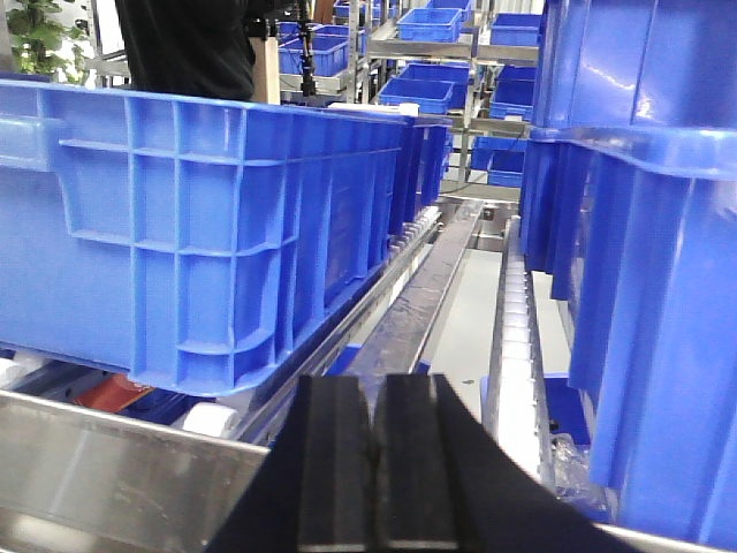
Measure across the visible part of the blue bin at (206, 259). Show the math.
Real size: about 16.0 cm
Endpoints: (194, 394), (222, 101)
Size in the image = sqrt((222 - 194)^2 + (394 - 101)^2) = 294 px
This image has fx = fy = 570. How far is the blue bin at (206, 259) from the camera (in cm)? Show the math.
Depth = focal length * real size / size in the image = 570 * 16.0 / 294 = 31.0 cm
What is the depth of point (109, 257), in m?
0.32
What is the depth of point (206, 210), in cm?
29.8
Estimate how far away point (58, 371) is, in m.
0.38
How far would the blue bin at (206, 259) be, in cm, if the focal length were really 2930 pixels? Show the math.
Depth = focal length * real size / size in the image = 2930 * 16.0 / 294 = 159.5 cm
